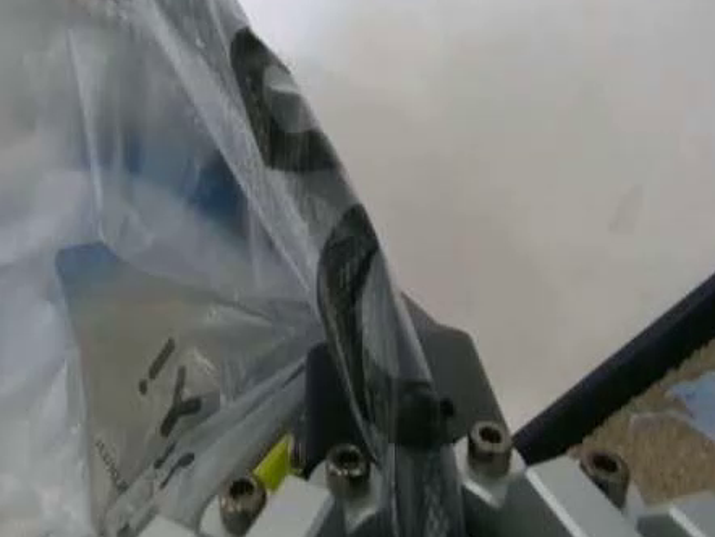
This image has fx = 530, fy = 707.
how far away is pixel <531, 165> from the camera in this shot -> The distance from the camera to pixel <531, 165> is 40.1 cm.
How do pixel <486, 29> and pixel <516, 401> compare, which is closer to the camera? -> Of pixel <486, 29> and pixel <516, 401>, the one in front from the camera's view is pixel <486, 29>.
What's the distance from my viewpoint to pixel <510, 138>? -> The distance between the lens and pixel <510, 138> is 38.9 cm.
